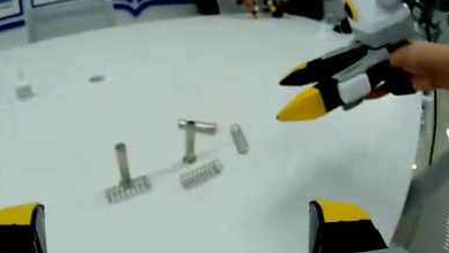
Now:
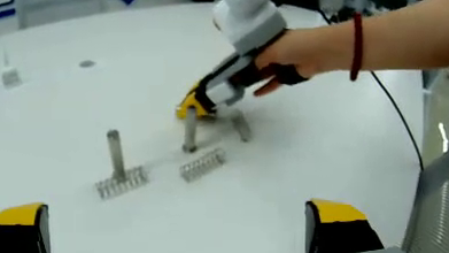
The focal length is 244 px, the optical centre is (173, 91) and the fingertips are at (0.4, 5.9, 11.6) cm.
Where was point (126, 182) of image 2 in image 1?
[132, 189]
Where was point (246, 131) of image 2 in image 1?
[243, 143]
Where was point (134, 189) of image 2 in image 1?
[139, 195]
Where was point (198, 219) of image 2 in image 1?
[195, 222]
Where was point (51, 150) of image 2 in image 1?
[62, 160]
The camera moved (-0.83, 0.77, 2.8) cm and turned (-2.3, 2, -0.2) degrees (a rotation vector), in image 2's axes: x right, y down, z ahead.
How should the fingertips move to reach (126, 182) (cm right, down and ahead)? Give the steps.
Same point in image 1: (132, 189)
Lens distortion: small
Corrected for the turn = (132, 189) rotated by (2.3, -2, 0.2) degrees = (124, 178)
Parallax in y = 178 - 182 = -4 px, too small to triangulate
Depth by eye ≈ 23.2 cm
Right of the camera ≈ -4.7 cm
Down from the camera ≈ 9.3 cm
Offset = (right, down, depth) - fingertips = (-4.7, 9.3, 23.2) - (0.4, 5.9, 11.6) = (-5.1, 3.4, 11.6) cm
Between the fingers? no
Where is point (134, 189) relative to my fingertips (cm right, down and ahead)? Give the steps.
Same point in image 1: (139, 195)
Lens distortion: small
Corrected for the turn = (139, 195) rotated by (2.3, -2, 0.2) degrees = (131, 184)
Parallax in y = 184 - 189 = -5 px, too small to triangulate
Depth by eye ≈ 22.6 cm
Right of the camera ≈ -3.8 cm
Down from the camera ≈ 9.7 cm
Offset = (right, down, depth) - fingertips = (-3.8, 9.7, 22.6) - (0.4, 5.9, 11.6) = (-4.2, 3.8, 11.0) cm
Between the fingers? no
